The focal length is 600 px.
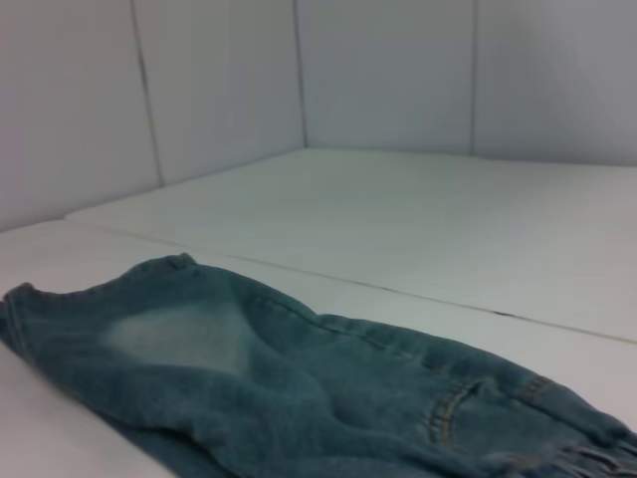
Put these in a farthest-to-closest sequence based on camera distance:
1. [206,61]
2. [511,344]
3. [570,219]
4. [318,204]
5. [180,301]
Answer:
1. [206,61]
2. [318,204]
3. [570,219]
4. [180,301]
5. [511,344]

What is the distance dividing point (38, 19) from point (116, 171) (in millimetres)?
239

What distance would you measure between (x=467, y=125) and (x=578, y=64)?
7.91 inches

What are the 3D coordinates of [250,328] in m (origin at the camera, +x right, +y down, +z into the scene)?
(-0.058, 0.067, 0.463)

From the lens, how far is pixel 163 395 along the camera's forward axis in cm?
35.8

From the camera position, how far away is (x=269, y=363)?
37.8 centimetres

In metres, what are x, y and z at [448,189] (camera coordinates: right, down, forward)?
(0.182, -0.075, 0.893)

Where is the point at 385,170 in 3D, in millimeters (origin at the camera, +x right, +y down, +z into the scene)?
(104, -120, 1035)

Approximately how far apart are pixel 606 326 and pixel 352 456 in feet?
0.878

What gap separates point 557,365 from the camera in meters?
0.407

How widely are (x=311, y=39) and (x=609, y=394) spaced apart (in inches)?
37.86

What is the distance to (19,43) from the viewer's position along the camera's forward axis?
0.807 metres

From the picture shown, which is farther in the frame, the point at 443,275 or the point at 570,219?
the point at 570,219

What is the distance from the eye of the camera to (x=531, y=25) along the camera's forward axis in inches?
37.27

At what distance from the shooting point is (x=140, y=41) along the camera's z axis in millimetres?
934

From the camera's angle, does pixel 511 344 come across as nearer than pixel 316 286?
Yes

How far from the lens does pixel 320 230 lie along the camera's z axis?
74.5 centimetres

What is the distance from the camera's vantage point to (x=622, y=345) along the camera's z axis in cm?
42.8

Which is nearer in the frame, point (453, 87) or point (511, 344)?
point (511, 344)

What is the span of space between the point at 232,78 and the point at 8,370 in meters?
0.742

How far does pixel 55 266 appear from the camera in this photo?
26.97 inches

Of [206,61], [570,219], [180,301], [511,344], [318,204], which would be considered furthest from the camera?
[206,61]

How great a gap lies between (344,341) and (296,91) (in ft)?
2.820
